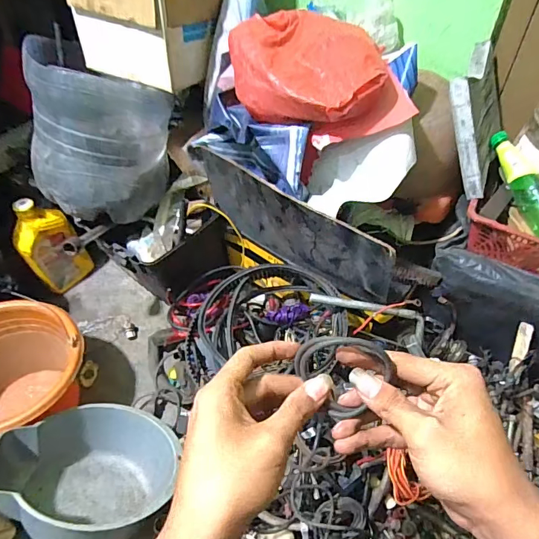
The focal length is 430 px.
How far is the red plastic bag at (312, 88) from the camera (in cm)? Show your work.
Opposite edges: (235, 91), (407, 93)
Real size ≈ 26.8 cm
Size in pixels = √((407 - 235)² + (93 - 91)²) = 172 px
Depth = focal length × real size / size in pixels = 430 × 26.8 / 172 = 67.0 cm
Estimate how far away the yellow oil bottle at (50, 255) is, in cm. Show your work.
Opposite edges: (17, 200), (78, 284)
Real size ≈ 22.6 cm
Size in pixels = √((78 - 17)² + (284 - 200)²) = 104 px
Depth = focal length × real size / size in pixels = 430 × 22.6 / 104 = 93.4 cm
